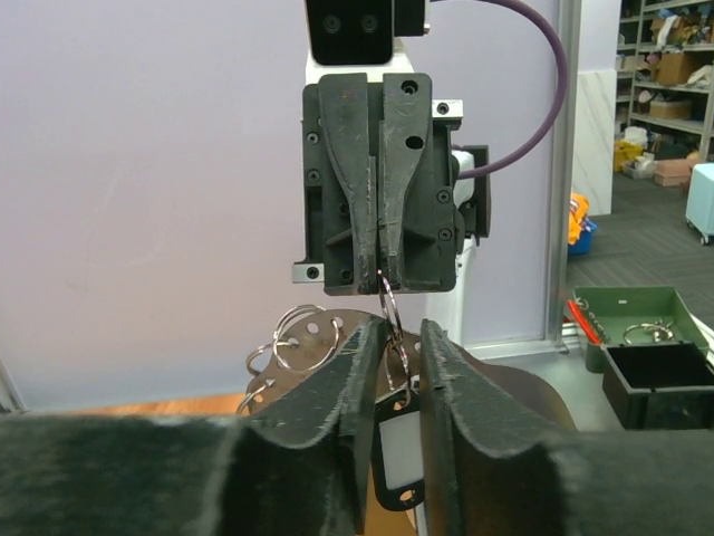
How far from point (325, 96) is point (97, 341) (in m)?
0.845

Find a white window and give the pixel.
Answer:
[399, 447]

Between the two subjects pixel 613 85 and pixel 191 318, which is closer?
pixel 191 318

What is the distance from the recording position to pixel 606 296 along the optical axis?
896 mm

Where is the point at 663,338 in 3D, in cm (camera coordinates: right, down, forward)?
(55.3, 12.8, 81.8)

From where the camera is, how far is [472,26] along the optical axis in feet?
2.277

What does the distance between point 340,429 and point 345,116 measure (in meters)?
0.165

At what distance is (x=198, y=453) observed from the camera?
34 mm

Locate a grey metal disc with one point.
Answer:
[310, 331]

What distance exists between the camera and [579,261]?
10.092 feet

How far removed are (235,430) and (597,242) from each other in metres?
3.739

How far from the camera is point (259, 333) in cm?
89.5

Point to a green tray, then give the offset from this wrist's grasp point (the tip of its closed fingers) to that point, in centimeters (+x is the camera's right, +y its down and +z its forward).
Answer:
(645, 307), offset (54.7, 5.8, 73.6)

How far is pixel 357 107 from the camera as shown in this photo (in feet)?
0.698

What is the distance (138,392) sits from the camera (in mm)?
946

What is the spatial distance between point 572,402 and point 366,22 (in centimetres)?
67.6

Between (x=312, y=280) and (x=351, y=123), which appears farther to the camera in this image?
(x=312, y=280)

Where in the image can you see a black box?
(662, 385)

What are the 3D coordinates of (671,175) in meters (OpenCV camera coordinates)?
(2.975, -0.876, 4.300)

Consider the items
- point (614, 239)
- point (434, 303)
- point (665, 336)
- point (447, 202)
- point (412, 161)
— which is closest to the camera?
point (412, 161)

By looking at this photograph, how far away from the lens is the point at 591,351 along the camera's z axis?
29.89 inches
